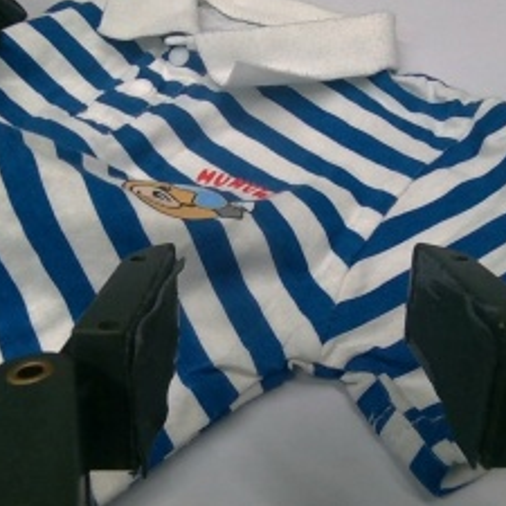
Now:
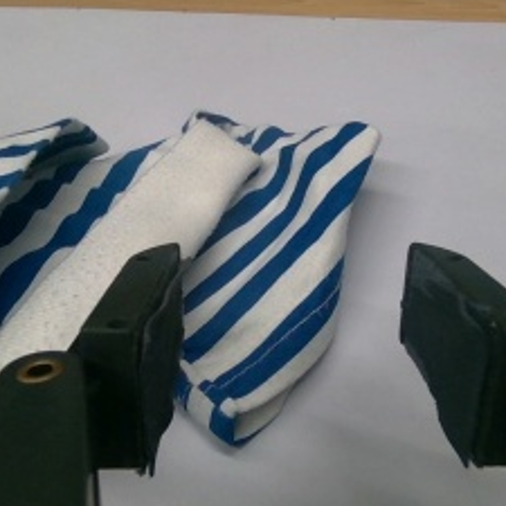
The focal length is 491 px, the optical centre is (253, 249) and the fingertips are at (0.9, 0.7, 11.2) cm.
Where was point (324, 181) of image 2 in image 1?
out of view
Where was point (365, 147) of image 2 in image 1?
out of view
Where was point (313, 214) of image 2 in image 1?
out of view
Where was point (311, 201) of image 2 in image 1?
out of view
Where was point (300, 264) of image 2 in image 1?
out of view
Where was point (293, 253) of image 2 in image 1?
out of view
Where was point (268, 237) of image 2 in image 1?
[487, 242]
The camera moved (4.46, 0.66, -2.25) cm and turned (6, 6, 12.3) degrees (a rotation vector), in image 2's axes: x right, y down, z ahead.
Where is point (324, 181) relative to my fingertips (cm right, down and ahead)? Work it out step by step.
In image 1: out of view, so can't triangulate
Estimated depth: about 17.0 cm
Right of the camera = (x - centre x) * depth / focal length = (324 - 253) * 17.0 / 491 = 2.5 cm
Down from the camera = (y - centre y) * depth / focal length = (181 - 249) * 17.0 / 491 = -2.4 cm
From the fingertips = (right, down, depth) - fingertips = (2.5, -2.4, 17.0) - (0.9, 0.7, 11.2) = (1.6, -3.1, 5.8) cm
Is that point where the fingertips would close? no
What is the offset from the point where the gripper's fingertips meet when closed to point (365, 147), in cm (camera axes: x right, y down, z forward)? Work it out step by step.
In image 1: out of view, so can't triangulate
Estimated depth: about 16.9 cm
Right of the camera = (x - centre x) * depth / focal length = (365 - 253) * 16.9 / 491 = 3.9 cm
Down from the camera = (y - centre y) * depth / focal length = (147 - 249) * 16.9 / 491 = -3.5 cm
From the fingertips = (right, down, depth) - fingertips = (3.9, -3.5, 16.9) - (0.9, 0.7, 11.2) = (3.0, -4.2, 5.7) cm
Is that point where the fingertips would close? no
